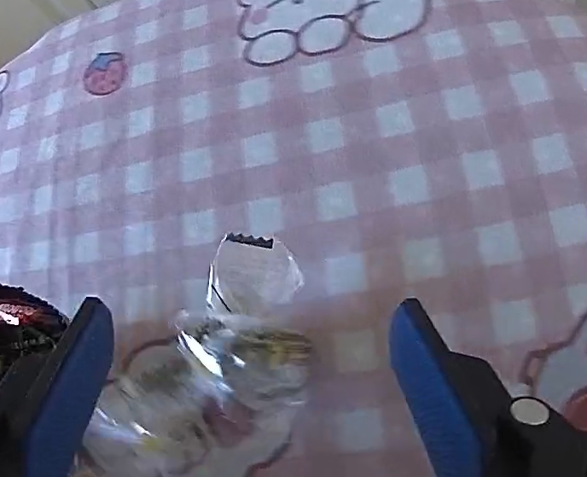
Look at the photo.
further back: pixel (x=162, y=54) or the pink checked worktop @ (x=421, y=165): pixel (x=162, y=54)
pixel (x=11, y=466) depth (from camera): 0.069 m
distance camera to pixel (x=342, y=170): 0.173 m
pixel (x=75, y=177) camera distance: 0.203 m
